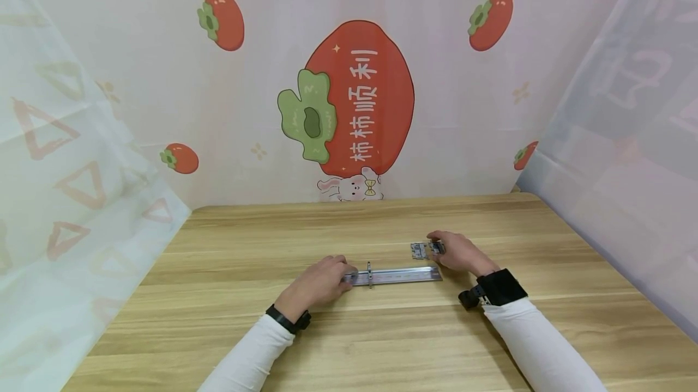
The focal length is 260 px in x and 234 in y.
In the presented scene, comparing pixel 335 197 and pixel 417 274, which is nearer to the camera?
pixel 417 274

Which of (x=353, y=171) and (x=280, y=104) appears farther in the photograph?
(x=353, y=171)

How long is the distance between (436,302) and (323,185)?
1.366 feet

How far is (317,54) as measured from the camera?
480 mm

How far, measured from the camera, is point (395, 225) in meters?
0.669

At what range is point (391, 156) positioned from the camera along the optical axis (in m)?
0.646

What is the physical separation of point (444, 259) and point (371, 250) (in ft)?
0.558

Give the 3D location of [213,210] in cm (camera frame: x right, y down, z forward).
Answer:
(-39.8, 4.6, 72.1)

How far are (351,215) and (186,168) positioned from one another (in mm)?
426

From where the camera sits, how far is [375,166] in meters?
0.690

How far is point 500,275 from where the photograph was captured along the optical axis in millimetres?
418

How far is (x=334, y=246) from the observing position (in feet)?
2.028

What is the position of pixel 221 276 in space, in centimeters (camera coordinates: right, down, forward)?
(-28.9, 19.3, 55.1)

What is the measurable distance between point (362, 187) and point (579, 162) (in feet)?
1.773

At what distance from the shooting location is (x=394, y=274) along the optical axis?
1.766ft

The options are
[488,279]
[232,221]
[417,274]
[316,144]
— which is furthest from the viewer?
[232,221]

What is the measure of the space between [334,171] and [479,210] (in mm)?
420

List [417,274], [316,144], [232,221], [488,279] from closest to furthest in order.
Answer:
[488,279], [417,274], [316,144], [232,221]

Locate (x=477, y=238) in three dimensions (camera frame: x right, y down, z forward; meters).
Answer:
(0.292, 0.113, 0.615)

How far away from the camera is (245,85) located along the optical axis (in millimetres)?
523

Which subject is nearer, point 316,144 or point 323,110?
point 323,110

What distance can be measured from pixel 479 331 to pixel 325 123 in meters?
0.537

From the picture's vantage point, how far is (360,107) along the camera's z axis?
1.928 ft
